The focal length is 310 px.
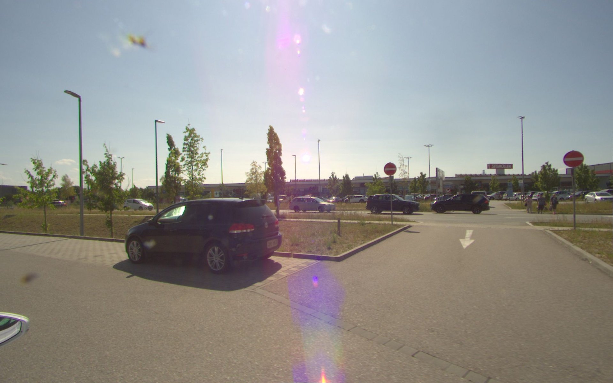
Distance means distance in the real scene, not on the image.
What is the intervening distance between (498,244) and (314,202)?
21144mm

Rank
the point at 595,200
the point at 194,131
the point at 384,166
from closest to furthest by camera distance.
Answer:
the point at 384,166 → the point at 194,131 → the point at 595,200

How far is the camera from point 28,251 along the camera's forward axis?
31.1 feet

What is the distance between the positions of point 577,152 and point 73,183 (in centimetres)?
7716

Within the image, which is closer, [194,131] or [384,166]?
[384,166]

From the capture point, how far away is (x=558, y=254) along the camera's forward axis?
7759 millimetres

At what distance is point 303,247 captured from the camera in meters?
9.27

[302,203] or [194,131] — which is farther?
[302,203]

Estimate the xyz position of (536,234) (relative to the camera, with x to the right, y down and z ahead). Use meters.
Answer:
(8.45, 1.31, 11.55)

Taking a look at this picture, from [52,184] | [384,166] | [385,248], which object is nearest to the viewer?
[385,248]

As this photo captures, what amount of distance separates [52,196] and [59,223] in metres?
4.94

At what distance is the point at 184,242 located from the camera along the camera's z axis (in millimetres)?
6710

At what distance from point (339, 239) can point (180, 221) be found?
548 cm

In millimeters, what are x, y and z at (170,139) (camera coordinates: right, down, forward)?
(-12618, -5133, 28931)

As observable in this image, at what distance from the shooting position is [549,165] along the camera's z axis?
37.0 meters

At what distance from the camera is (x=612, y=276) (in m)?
5.70

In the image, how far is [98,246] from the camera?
33.5ft

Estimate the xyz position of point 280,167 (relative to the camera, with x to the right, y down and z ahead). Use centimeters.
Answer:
(-195, -218, 2351)

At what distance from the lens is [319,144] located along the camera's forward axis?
51.9 m

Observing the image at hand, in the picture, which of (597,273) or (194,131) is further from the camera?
(194,131)

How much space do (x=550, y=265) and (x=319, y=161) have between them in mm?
45839

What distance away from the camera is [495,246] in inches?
355

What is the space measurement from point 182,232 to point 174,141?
2497 centimetres
